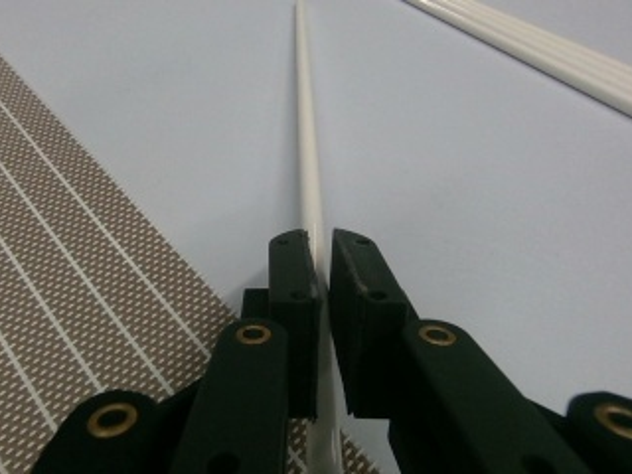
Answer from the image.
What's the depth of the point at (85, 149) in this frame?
It's 14.6 cm away.

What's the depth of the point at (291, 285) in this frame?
It's 8.1 cm away.

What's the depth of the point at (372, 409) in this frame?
It's 8.1 cm away.

